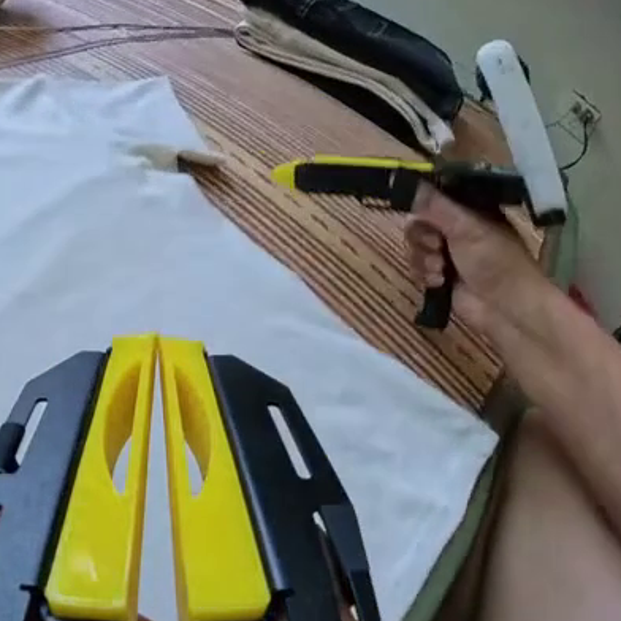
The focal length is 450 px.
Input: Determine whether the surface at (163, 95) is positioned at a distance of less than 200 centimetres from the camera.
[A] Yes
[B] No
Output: A
